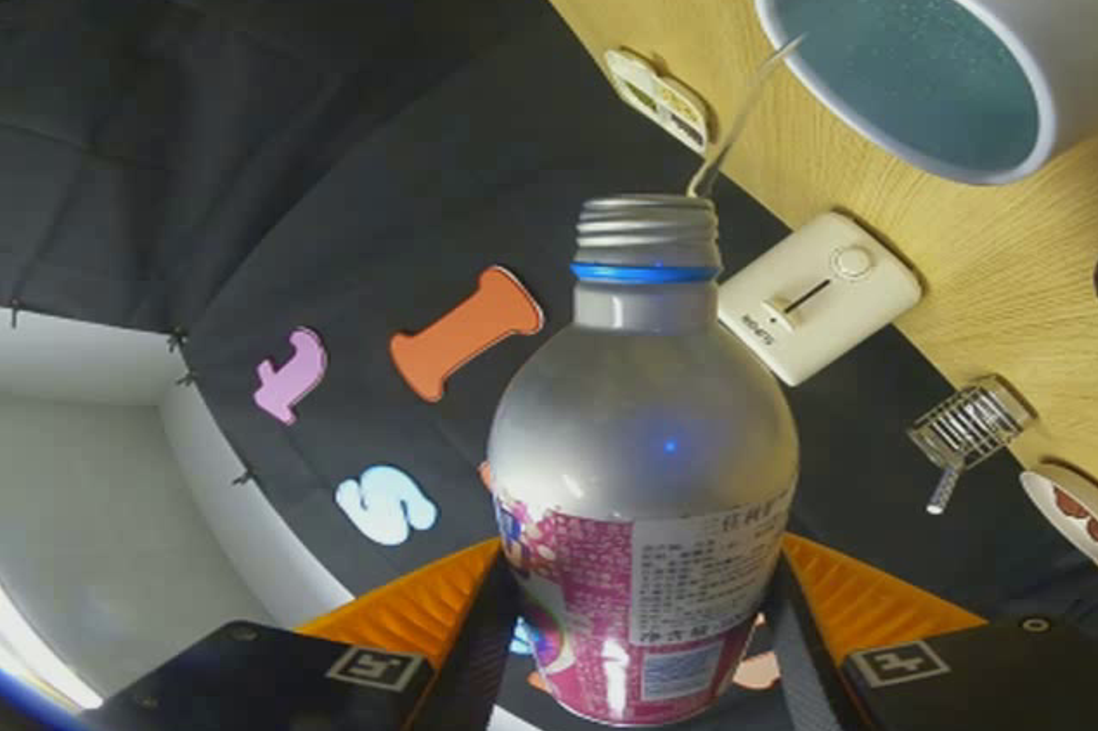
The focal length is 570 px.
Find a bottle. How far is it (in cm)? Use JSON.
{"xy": [643, 449], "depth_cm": 9.7}
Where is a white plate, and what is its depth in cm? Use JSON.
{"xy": [1088, 532], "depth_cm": 41.8}
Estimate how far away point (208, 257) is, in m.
0.880
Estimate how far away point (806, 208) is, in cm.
53.6
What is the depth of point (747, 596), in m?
0.114
